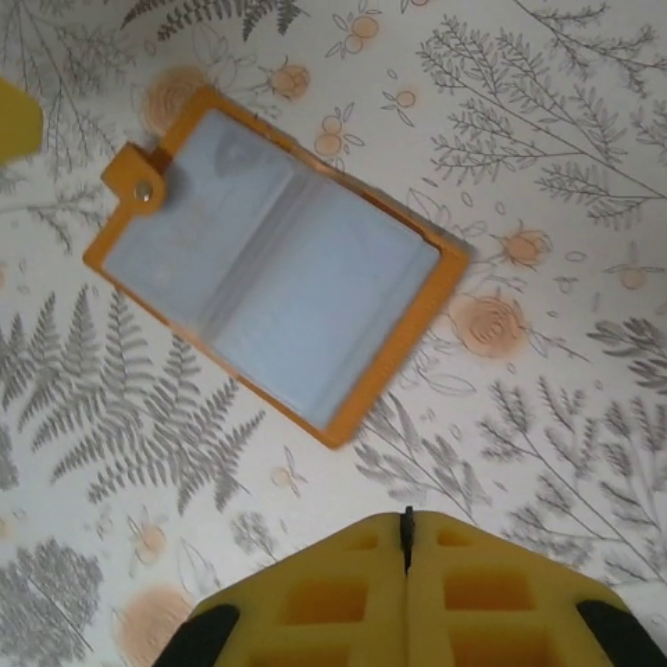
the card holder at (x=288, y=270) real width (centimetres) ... 10.2
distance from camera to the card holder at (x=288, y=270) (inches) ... 9.6
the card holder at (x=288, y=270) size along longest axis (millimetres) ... 163
